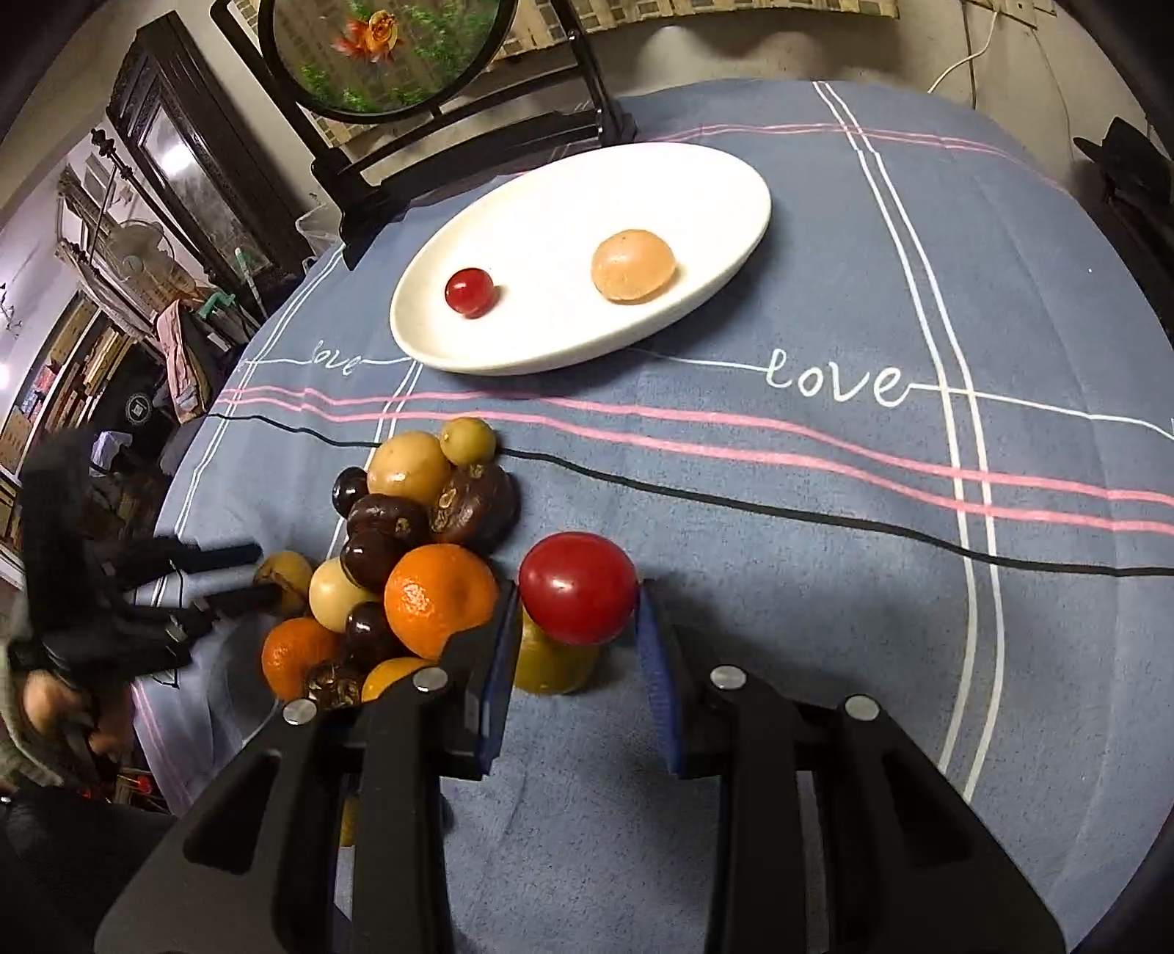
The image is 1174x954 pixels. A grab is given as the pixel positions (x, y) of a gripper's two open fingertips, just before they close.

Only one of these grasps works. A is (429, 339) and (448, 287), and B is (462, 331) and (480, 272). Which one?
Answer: B

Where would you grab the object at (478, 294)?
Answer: [[451, 336], [487, 267]]

